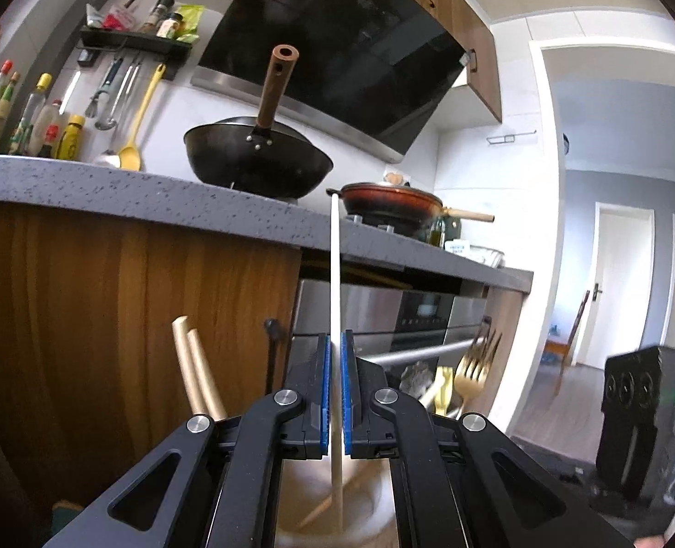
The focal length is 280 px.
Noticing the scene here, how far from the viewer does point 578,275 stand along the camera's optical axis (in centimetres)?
224.5

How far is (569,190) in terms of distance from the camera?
2.323m

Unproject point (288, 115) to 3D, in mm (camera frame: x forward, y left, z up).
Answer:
(858, 168, 549)

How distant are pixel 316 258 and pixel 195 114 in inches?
26.54

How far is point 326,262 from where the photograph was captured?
1.402 ft

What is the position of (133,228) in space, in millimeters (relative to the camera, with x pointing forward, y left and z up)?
(226, 204, 45)

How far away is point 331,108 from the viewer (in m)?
0.872

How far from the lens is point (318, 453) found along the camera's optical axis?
6.7cm

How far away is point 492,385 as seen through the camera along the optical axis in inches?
37.96

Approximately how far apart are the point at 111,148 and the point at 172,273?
0.639 metres

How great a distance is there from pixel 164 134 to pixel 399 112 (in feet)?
2.783

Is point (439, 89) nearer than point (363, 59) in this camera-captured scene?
No

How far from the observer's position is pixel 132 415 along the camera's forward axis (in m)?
0.240

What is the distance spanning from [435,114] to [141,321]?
147.7 centimetres

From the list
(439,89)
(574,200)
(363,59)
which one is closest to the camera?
(363,59)

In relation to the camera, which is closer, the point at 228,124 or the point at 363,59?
the point at 228,124

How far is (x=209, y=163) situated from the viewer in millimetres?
493

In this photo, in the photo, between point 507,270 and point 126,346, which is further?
point 507,270

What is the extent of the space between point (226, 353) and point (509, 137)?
141.4 cm

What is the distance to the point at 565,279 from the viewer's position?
7.811ft

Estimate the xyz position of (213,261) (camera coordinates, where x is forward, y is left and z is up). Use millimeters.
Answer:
(286, 134, 13)

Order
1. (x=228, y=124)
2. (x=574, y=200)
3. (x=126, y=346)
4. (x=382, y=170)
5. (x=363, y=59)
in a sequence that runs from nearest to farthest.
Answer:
(x=126, y=346), (x=228, y=124), (x=363, y=59), (x=382, y=170), (x=574, y=200)

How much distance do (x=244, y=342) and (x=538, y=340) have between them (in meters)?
1.124
